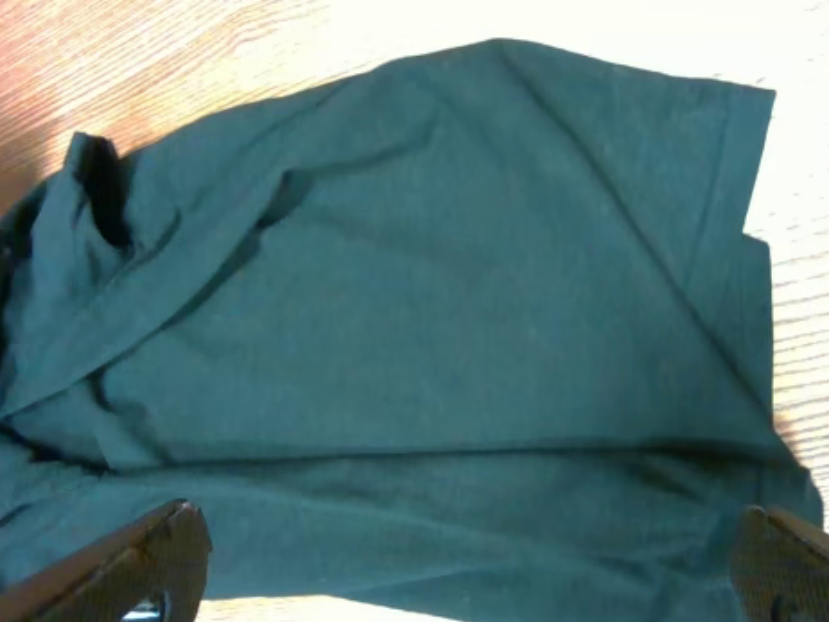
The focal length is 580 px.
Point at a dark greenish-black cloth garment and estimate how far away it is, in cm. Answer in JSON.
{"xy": [375, 321], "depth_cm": 33.1}
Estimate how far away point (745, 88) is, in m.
0.270
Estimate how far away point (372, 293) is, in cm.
33.1
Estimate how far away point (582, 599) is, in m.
0.309
